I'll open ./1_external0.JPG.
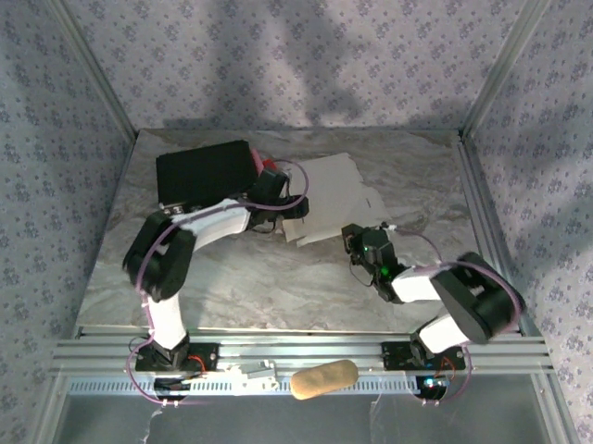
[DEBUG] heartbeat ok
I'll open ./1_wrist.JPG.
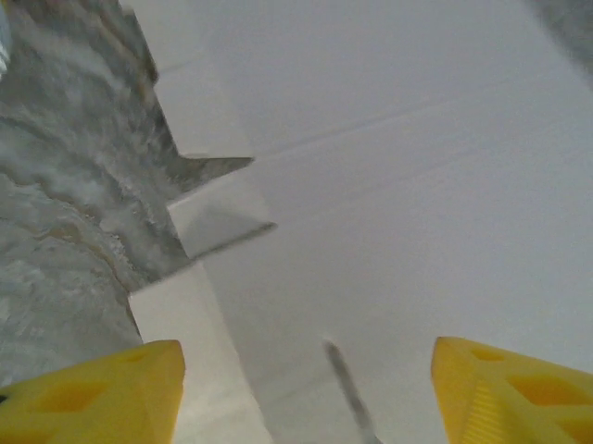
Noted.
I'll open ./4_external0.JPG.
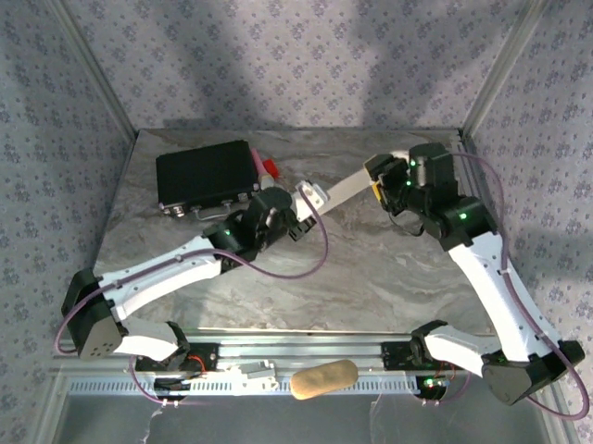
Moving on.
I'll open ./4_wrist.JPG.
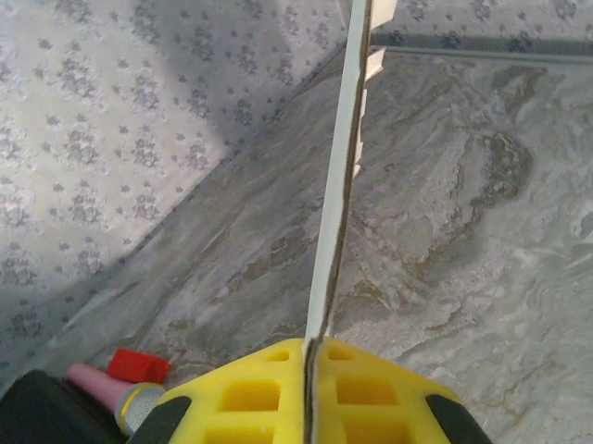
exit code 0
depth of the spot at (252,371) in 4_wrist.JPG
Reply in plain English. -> Along the camera's viewing axis, the spot at (252,371) in 4_wrist.JPG is 7.2 cm out.
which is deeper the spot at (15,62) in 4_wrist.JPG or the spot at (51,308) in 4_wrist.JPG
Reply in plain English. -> When the spot at (15,62) in 4_wrist.JPG and the spot at (51,308) in 4_wrist.JPG are compared by camera distance, the farther is the spot at (51,308) in 4_wrist.JPG.
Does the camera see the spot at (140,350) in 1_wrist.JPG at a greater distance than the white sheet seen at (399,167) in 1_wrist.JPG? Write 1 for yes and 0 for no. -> 0
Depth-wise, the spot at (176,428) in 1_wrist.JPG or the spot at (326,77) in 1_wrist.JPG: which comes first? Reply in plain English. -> Comparing the spot at (176,428) in 1_wrist.JPG with the spot at (326,77) in 1_wrist.JPG, the nearer to the camera is the spot at (176,428) in 1_wrist.JPG.
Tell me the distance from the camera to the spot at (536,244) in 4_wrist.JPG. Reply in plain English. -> Judging by eye, the spot at (536,244) in 4_wrist.JPG is 34.6 cm from the camera.
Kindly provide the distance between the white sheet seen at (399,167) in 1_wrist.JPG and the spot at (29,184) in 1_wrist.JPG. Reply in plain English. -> Between the white sheet seen at (399,167) in 1_wrist.JPG and the spot at (29,184) in 1_wrist.JPG, the distance is 17.7 cm.
